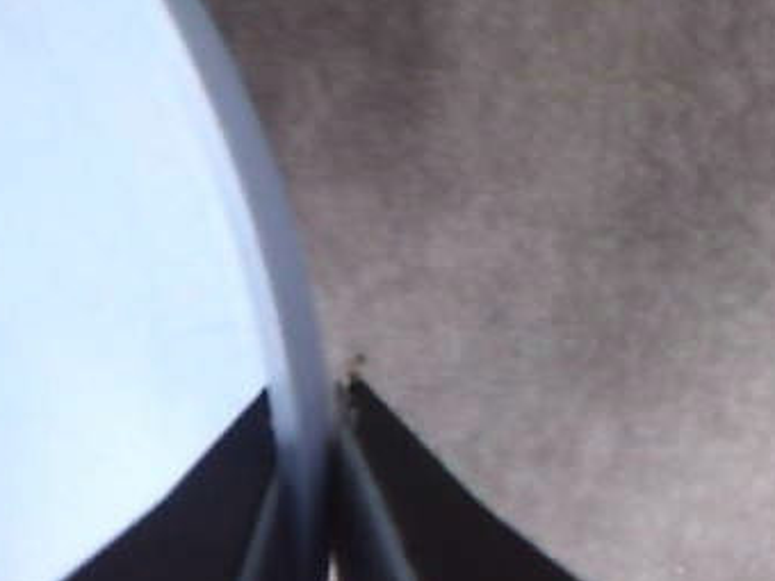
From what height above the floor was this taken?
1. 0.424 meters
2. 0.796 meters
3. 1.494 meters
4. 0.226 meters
4. 0.226 meters
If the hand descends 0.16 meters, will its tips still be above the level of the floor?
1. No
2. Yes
1. No
